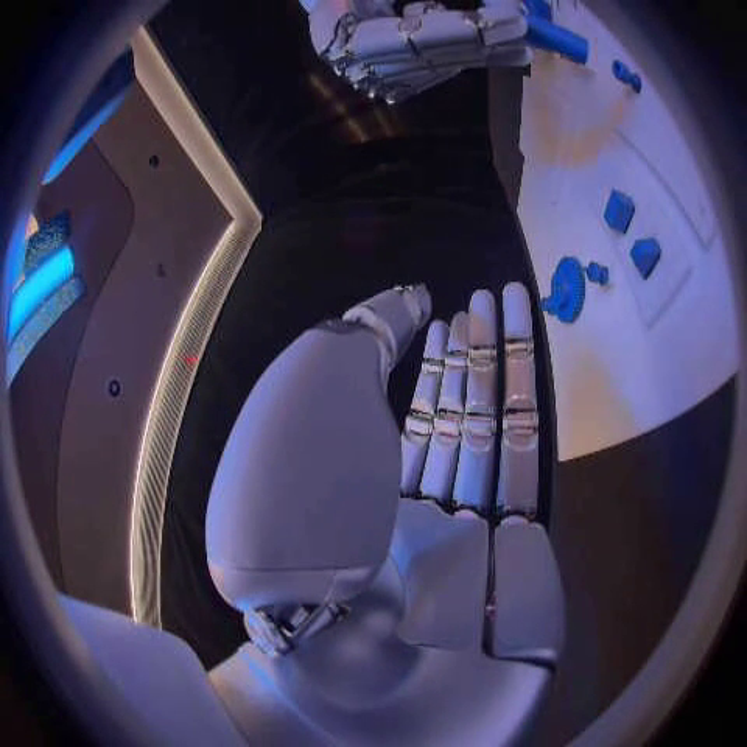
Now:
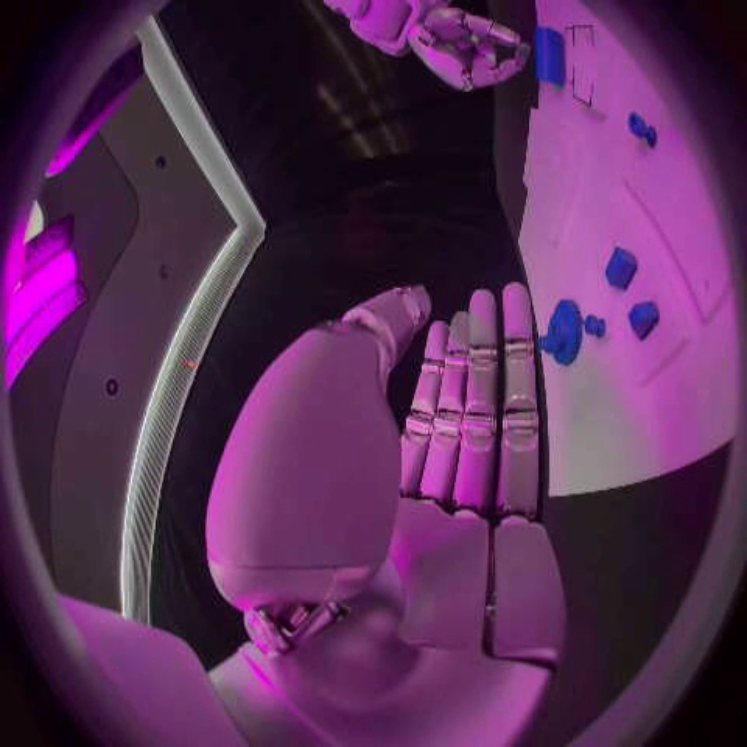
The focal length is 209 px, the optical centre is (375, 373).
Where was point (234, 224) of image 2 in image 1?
[230, 217]
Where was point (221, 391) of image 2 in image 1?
[223, 384]
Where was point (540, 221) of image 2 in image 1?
[538, 185]
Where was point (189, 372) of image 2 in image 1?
[190, 369]
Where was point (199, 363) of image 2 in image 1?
[200, 359]
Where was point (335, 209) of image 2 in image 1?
[331, 196]
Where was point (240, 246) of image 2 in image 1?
[237, 239]
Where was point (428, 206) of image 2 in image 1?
[425, 187]
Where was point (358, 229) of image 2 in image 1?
[355, 214]
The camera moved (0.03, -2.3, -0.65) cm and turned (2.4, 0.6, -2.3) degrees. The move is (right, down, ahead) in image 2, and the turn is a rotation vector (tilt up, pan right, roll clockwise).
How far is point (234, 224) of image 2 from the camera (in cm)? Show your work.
In image 1: (230, 217)
Lens distortion: too large to triangulate
Depth ~ 126.9 cm
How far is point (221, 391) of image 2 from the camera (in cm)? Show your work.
In image 1: (223, 384)
Lens distortion: too large to triangulate
Depth ~ 100.2 cm
